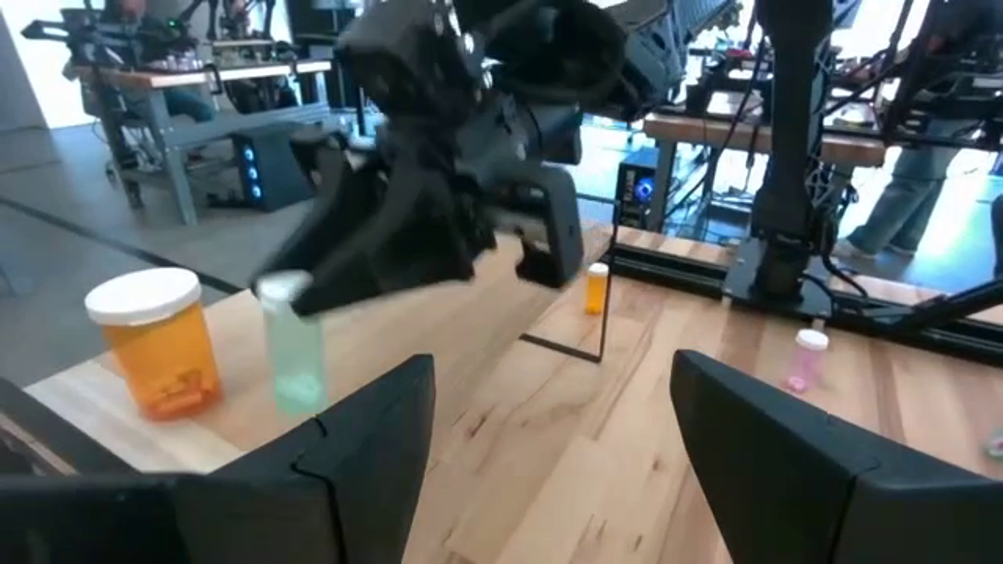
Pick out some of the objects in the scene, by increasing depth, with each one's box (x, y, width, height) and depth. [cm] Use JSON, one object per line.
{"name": "orange pill bottle", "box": [85, 268, 138, 152], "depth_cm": 22.9}
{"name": "wooden workbench", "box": [28, 244, 975, 320], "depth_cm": 43.6}
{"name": "small pink bottle", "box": [787, 329, 42, 64], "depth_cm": 51.9}
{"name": "black computer tower", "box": [616, 147, 42, 82], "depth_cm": 270.0}
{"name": "wooden workbench", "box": [75, 60, 257, 29], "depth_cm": 285.6}

